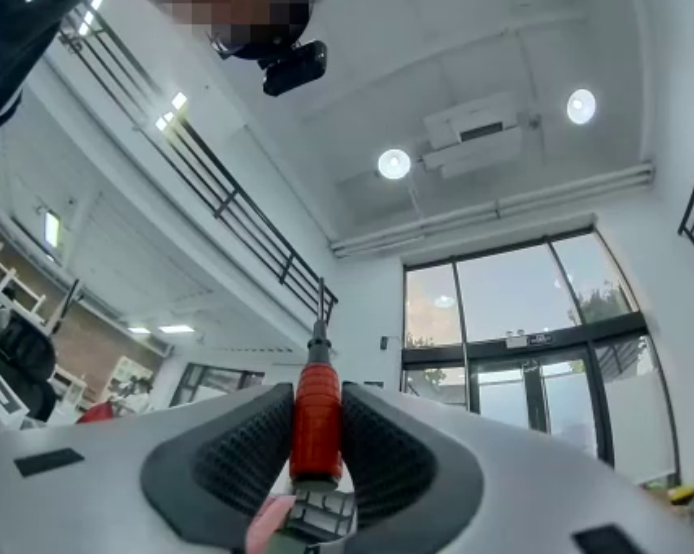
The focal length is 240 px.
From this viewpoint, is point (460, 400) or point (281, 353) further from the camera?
point (281, 353)

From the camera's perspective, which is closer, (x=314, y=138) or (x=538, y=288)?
(x=538, y=288)

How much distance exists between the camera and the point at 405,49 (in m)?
2.971

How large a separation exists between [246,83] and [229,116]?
706 millimetres

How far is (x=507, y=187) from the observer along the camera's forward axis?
4.086 meters

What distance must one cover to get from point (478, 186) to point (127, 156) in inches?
210.99

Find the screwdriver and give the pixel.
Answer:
[314, 423]

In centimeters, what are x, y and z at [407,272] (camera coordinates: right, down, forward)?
(116.4, -8.7, 470.2)

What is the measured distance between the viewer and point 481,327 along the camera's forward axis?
11.169ft

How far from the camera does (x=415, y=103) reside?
3.628 meters

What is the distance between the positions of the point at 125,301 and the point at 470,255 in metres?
6.782

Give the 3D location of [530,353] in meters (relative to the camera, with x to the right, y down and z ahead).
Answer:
(2.429, 1.020, 2.826)

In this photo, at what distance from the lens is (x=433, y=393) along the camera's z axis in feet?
10.421

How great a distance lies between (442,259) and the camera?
449.0 centimetres

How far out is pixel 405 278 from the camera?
15.039 ft

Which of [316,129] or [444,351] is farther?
[316,129]

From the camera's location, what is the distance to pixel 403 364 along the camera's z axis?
3.593 meters

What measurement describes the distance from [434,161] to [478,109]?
3.466 ft
